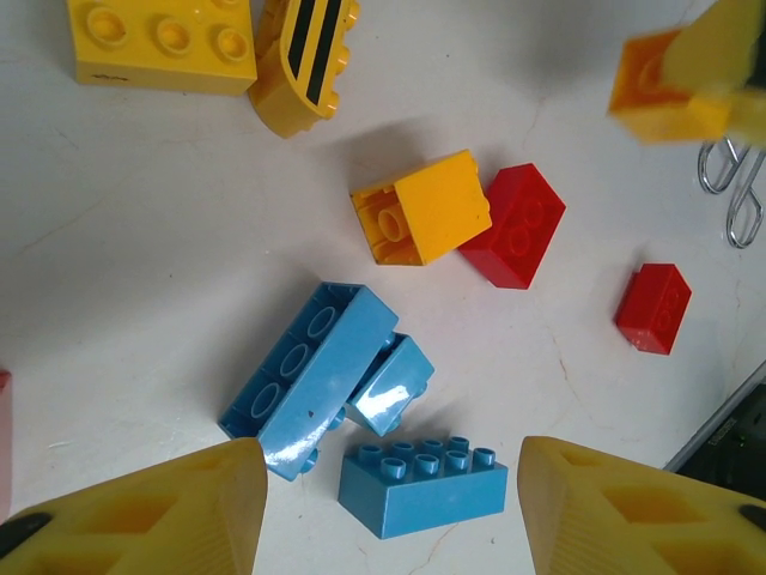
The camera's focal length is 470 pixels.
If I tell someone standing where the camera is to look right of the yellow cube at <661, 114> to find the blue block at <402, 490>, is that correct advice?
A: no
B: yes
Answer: A
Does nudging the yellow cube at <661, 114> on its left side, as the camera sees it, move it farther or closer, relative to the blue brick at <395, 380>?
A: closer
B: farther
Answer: B
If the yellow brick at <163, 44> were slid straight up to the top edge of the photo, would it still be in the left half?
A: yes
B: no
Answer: A
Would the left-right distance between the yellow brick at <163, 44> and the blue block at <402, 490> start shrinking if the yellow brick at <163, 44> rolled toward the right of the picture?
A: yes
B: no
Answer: A
